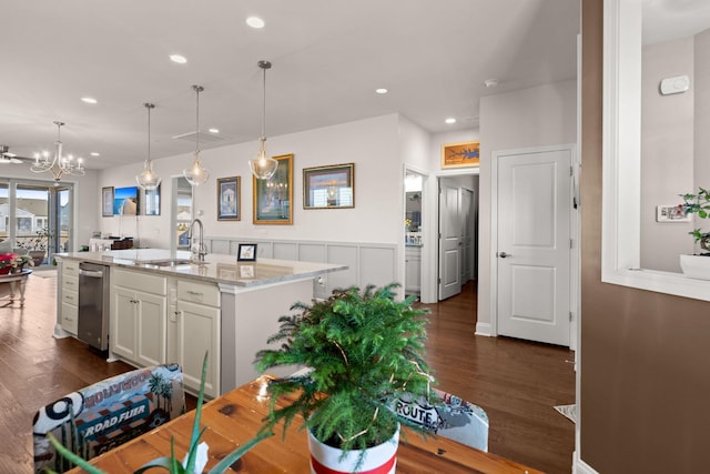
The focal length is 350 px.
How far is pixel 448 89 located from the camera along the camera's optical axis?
3820mm

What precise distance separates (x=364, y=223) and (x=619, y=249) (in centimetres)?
348

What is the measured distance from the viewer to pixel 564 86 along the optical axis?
11.7ft

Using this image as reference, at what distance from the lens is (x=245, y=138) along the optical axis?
236 inches

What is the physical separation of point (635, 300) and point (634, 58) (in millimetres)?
1085

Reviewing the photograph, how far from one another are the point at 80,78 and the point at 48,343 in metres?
2.76

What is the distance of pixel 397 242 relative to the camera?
461cm

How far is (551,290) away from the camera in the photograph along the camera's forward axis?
3.64 meters

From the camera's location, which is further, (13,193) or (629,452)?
(13,193)

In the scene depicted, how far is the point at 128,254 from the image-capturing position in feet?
12.3

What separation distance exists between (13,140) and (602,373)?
8.79 metres

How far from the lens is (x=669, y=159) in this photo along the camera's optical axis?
2.57 meters

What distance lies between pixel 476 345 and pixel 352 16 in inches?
126

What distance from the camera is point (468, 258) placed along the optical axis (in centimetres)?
778

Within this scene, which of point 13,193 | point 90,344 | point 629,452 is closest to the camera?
point 629,452

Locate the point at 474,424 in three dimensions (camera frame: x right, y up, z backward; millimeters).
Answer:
(307, -483, -904)

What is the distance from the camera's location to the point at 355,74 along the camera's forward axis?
138 inches

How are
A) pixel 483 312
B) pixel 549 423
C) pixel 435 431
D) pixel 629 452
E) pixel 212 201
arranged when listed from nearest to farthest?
pixel 435 431, pixel 629 452, pixel 549 423, pixel 483 312, pixel 212 201

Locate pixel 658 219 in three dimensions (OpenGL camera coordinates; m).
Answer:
(2.26, 0.13, -2.61)

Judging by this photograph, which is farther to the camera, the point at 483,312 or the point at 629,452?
the point at 483,312

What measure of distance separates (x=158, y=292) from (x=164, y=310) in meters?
0.15

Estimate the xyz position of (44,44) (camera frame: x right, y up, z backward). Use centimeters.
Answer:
(-262, 162, -296)

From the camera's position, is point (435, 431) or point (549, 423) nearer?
point (435, 431)
